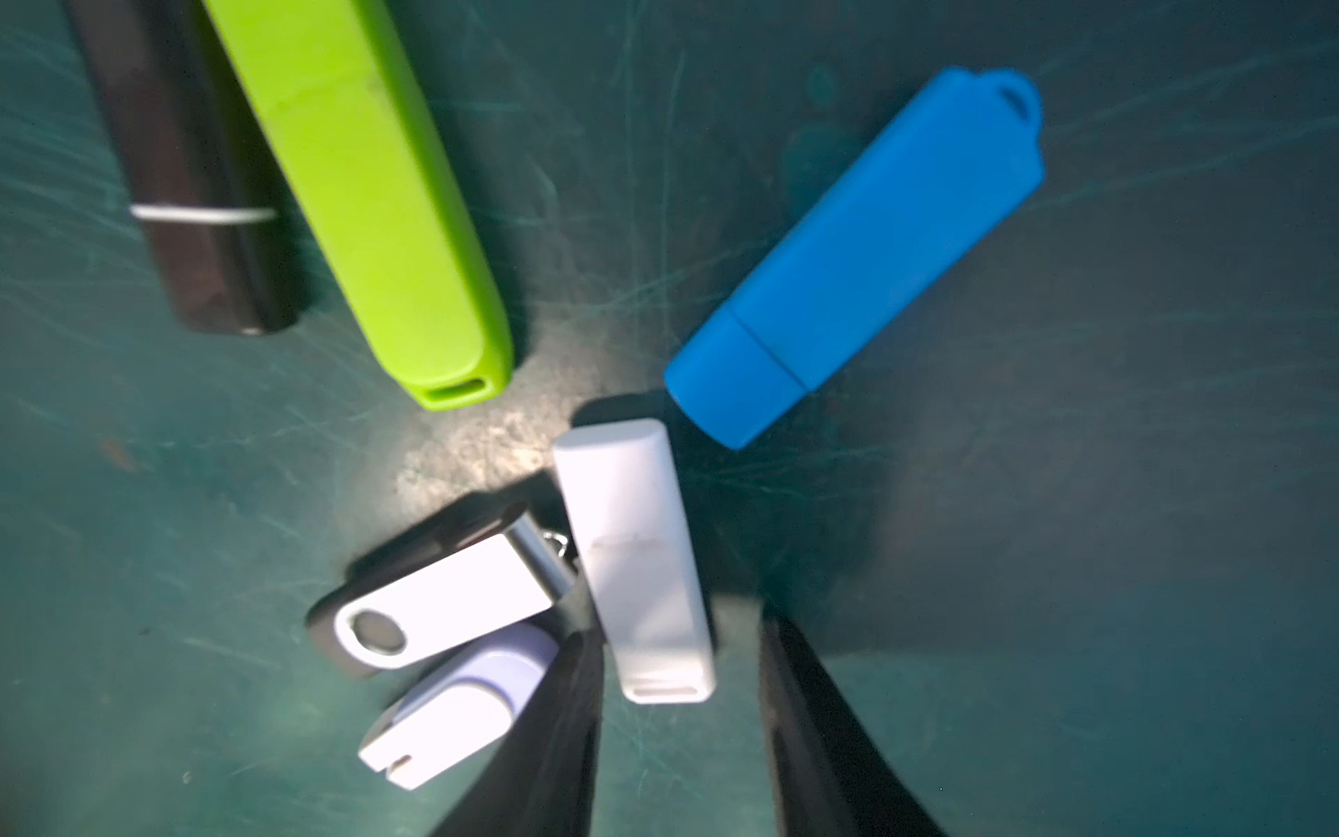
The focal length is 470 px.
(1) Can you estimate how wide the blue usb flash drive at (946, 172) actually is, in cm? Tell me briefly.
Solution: About 2 centimetres.
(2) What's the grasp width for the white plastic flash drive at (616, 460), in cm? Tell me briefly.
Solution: Looks like 2 centimetres.
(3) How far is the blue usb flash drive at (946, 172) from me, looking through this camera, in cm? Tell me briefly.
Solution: Approximately 6 centimetres.
